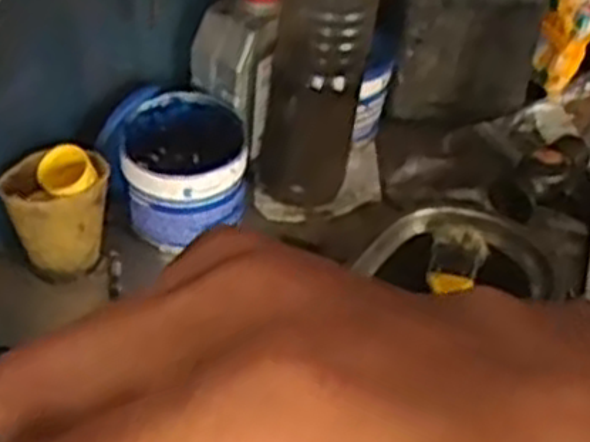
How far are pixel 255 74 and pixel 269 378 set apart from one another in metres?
0.665

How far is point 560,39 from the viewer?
979 millimetres

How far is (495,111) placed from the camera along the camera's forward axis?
3.229ft

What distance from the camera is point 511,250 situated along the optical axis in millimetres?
852

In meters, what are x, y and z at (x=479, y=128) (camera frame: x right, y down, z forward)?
(0.180, -0.090, 0.983)

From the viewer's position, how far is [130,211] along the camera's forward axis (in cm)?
81.3

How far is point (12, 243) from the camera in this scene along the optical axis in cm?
79.8

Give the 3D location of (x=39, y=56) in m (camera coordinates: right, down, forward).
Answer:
(-0.195, -0.126, 0.751)

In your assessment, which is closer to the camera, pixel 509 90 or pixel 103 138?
pixel 103 138

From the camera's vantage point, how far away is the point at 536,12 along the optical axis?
0.915 meters

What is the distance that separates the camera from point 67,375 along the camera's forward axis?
0.188m

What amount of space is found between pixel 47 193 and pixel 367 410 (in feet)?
1.938

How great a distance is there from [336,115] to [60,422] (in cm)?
66.4

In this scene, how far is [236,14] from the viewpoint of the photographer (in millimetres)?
813

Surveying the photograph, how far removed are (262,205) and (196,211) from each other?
0.346 feet

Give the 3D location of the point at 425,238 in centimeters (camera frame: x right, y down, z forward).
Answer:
(10.9, 1.4, 84.5)

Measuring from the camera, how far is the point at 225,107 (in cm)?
83.0

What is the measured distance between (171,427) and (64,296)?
24.65 inches

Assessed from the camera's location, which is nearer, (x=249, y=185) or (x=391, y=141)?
(x=249, y=185)

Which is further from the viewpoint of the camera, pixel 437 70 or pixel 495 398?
pixel 437 70

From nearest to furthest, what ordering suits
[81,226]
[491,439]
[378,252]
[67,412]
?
[67,412] → [491,439] → [81,226] → [378,252]

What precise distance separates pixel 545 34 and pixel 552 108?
0.074 m

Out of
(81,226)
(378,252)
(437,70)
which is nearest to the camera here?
(81,226)
